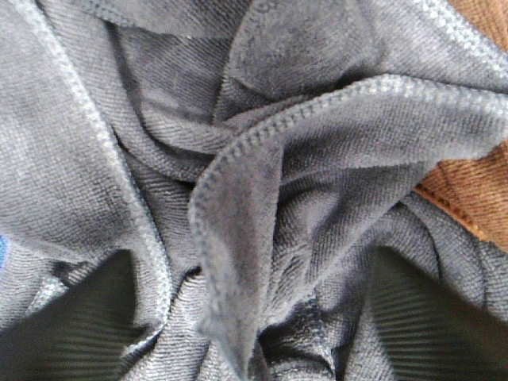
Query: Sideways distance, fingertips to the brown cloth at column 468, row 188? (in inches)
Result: right by 2.8 in
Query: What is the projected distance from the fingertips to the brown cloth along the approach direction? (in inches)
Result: 0.7 in
